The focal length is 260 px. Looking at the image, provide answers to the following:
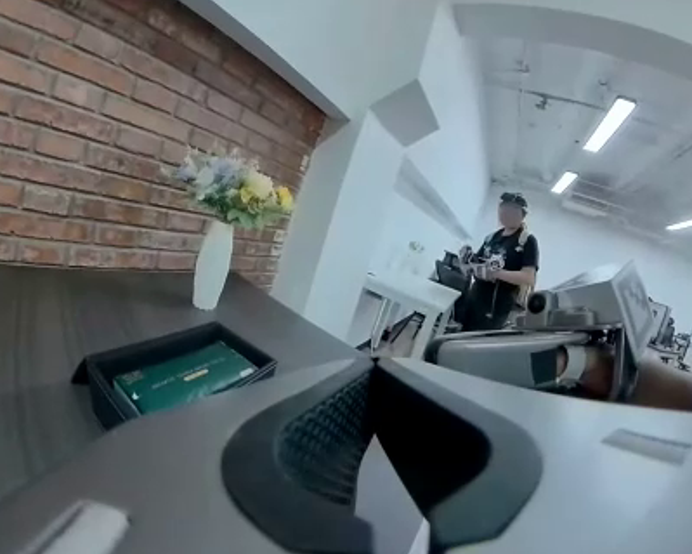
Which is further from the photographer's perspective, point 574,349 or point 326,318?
point 326,318

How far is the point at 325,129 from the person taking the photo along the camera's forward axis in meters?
0.88

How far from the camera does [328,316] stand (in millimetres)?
1153

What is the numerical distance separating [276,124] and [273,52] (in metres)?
0.25

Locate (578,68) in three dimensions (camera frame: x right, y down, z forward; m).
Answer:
(1.930, -1.679, 1.257)

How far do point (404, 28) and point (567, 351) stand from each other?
110.4 centimetres

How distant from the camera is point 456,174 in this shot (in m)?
2.18

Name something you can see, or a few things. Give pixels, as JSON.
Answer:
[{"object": "person", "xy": [502, 256]}, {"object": "brick wall", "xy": [21, 143]}]

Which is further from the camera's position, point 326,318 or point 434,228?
point 434,228

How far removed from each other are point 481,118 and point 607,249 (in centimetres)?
375.8

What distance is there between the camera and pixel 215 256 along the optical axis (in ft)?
1.78

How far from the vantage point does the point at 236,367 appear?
0.32 meters

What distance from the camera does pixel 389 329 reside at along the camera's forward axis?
8.594 ft

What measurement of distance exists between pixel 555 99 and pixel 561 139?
1133 mm

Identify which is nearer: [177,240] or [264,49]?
[264,49]

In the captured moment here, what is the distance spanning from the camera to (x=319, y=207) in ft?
2.99

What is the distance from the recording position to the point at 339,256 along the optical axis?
102.7 cm

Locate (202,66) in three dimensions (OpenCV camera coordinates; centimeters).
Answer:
(-36.9, -49.7, 47.9)
